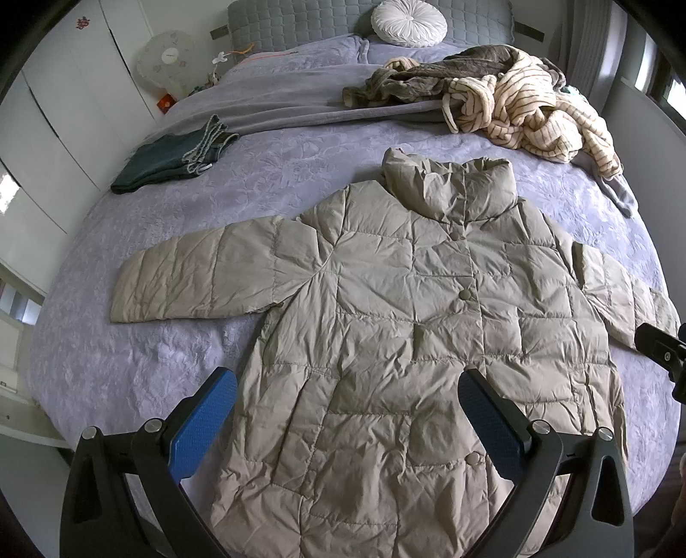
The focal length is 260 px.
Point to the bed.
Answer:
[107, 365]

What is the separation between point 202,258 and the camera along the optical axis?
14.88 inches

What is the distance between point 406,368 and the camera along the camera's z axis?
0.277m

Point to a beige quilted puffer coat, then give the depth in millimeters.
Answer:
(386, 309), 327 millimeters

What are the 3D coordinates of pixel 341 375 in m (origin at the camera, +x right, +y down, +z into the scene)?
(-0.002, 0.095, 0.293)

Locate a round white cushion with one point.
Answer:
[409,21]

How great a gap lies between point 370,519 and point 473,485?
111 mm

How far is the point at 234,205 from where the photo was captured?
45.7 centimetres

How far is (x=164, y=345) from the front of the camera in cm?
34.6

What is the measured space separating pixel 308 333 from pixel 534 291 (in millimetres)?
318

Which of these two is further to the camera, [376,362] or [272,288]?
[272,288]

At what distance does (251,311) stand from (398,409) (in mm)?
217

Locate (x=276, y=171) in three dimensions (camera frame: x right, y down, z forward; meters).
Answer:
(-0.138, -0.249, 0.495)

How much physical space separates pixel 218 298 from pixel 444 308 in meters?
0.306

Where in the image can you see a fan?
[165, 59]

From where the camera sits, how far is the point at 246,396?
281 millimetres

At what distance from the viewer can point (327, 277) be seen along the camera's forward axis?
1.150 feet

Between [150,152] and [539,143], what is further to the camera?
[150,152]

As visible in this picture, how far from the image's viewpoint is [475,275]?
33.5cm

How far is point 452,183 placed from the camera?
14.76 inches

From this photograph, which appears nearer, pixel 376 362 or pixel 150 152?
pixel 376 362
